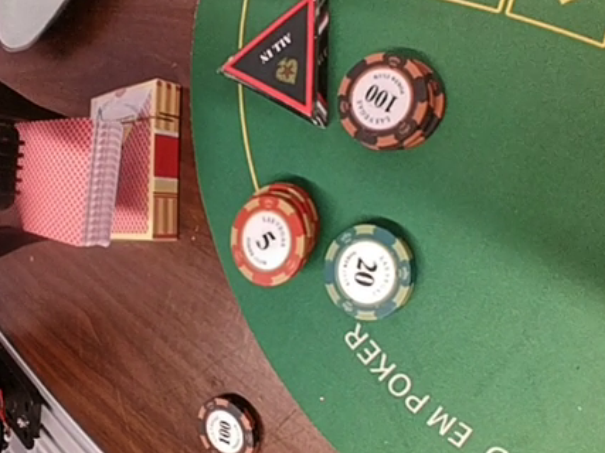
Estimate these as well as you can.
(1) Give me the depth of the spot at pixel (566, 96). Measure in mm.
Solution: 161 mm
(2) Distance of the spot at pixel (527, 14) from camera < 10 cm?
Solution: no
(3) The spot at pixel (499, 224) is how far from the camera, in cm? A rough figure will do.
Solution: 18 cm
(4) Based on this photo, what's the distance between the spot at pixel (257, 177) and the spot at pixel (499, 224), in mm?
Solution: 117 mm
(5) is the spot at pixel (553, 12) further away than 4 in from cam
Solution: yes
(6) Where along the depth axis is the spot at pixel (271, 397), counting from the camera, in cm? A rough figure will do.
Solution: 23 cm
